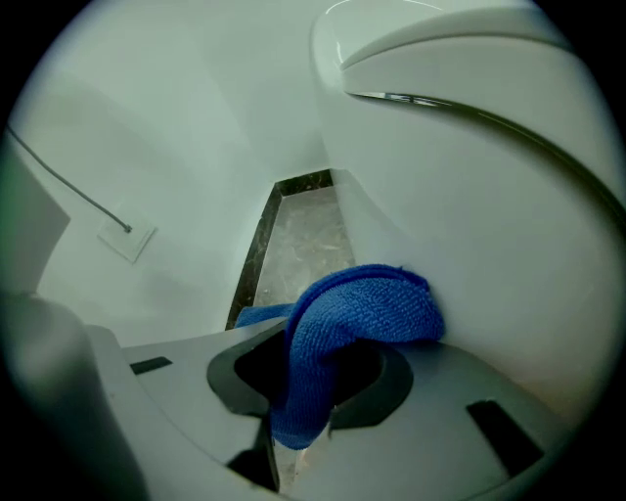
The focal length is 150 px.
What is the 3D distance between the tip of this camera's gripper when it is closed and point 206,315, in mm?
375

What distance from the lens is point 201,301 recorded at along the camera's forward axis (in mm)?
322

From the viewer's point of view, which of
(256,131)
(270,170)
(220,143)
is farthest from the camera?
(270,170)

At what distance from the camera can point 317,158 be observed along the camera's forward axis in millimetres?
654

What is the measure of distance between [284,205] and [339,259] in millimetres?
466

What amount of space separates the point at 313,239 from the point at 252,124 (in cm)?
58.2

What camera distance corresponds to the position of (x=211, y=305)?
34.7cm

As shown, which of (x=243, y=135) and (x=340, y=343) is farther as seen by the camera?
(x=243, y=135)

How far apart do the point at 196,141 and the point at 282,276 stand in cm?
55.2

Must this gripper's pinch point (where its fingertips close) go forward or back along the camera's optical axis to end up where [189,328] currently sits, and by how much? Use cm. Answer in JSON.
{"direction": "forward", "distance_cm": 16.1}

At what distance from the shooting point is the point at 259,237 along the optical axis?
0.590 meters

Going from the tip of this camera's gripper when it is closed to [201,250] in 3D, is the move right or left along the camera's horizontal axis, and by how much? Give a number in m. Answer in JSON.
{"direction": "left", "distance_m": 0.301}

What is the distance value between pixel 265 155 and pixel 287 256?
0.514m

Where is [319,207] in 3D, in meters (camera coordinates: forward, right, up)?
(0.700, 0.029, 0.195)

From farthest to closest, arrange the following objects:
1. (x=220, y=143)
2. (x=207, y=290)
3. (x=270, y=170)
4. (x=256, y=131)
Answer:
(x=270, y=170)
(x=256, y=131)
(x=220, y=143)
(x=207, y=290)

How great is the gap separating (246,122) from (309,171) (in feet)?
1.248

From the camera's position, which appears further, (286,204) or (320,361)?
(286,204)

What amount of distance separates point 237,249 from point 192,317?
0.263 m

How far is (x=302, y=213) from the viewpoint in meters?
0.708

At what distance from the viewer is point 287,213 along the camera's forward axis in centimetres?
74.3

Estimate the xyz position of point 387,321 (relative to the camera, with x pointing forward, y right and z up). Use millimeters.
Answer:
(68, 39, -38)

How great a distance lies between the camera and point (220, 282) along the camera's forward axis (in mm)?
394

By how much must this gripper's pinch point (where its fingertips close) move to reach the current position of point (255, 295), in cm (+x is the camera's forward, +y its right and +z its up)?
(40.4, -20.5, -11.9)

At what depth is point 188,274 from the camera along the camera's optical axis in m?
0.300

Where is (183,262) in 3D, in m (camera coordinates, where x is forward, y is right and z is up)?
(0.293, -0.319, -0.036)

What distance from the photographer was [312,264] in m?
0.530

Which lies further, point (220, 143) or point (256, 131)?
point (256, 131)
